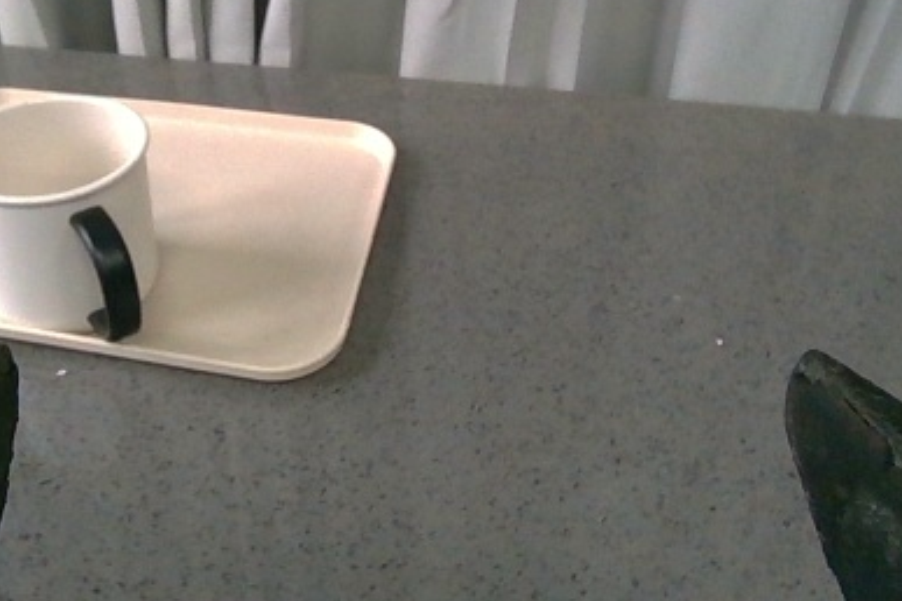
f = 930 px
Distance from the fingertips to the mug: 34.1 centimetres.
